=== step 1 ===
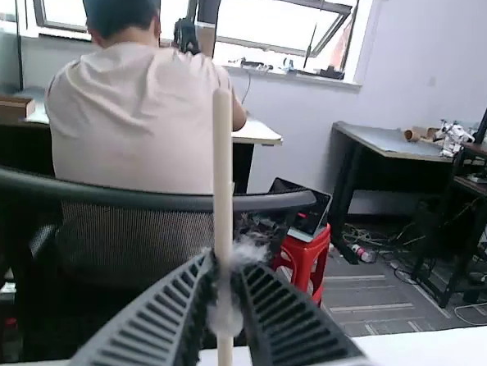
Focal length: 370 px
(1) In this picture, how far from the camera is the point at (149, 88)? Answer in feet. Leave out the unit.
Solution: 2.2
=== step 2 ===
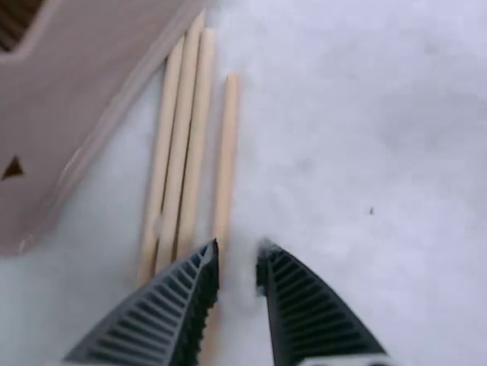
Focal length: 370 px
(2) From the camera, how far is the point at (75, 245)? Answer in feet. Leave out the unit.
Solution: 0.5
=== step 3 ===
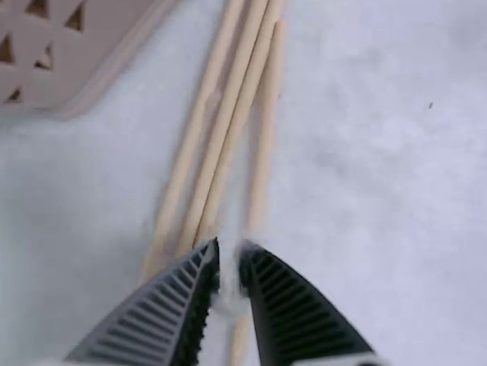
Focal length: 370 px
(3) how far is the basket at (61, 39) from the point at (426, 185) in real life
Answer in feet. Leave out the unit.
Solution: 0.4
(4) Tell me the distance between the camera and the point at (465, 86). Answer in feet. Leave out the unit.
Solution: 0.4
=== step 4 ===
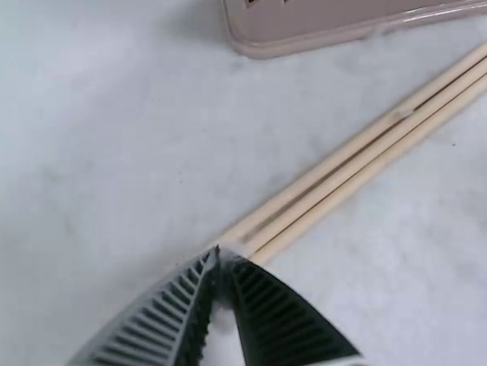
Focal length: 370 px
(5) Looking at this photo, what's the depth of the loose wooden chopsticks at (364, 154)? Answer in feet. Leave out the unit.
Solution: 0.5
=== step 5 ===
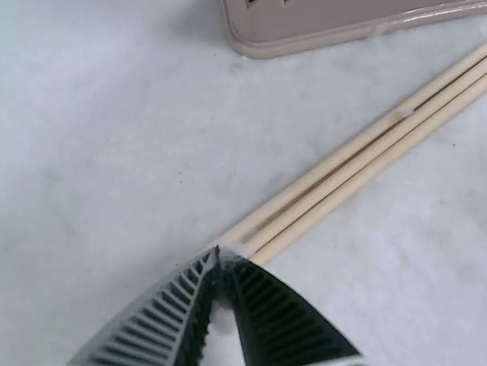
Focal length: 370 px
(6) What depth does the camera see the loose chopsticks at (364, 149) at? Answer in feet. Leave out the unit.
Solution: 0.5
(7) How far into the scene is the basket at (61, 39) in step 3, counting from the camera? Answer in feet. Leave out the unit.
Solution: 0.4
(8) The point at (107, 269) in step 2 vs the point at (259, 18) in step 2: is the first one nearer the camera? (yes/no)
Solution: no
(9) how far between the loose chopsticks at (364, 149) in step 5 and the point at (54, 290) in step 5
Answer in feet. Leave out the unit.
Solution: 0.4
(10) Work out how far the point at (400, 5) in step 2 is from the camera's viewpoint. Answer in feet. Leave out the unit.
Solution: 0.4
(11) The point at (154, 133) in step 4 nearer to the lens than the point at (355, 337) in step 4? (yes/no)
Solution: no
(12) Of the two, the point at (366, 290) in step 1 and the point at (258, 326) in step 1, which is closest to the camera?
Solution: point at (258, 326) in step 1
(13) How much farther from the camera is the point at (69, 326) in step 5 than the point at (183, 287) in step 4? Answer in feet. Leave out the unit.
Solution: 0.1
